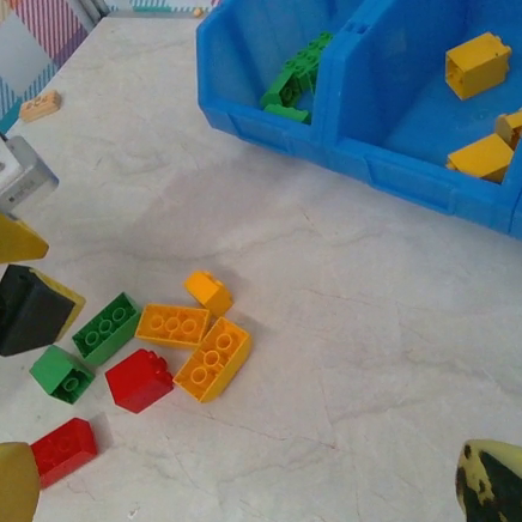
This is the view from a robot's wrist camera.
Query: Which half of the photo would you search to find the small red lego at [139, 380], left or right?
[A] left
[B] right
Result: A
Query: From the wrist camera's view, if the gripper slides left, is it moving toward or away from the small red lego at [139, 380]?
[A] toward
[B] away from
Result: A
